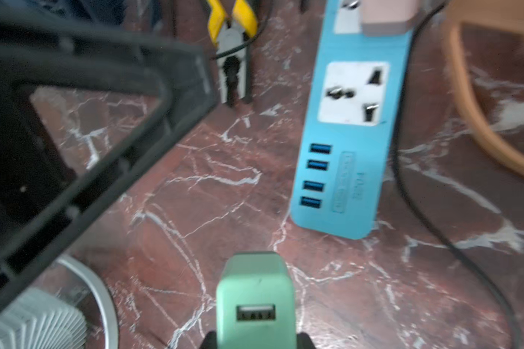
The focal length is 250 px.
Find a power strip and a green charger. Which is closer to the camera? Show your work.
Power strip: at (360, 67), depth ≈ 14.5 cm
Green charger: at (256, 290), depth ≈ 8.0 cm
Comparison: 8.0 < 14.5
Answer: green charger
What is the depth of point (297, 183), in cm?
15.8
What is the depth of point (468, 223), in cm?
14.9
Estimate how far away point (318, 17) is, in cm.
18.4
